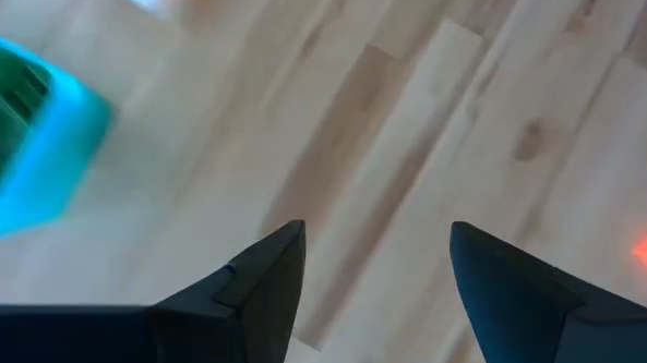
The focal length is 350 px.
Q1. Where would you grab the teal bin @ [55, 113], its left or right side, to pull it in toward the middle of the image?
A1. right

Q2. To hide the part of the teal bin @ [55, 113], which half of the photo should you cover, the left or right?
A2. left

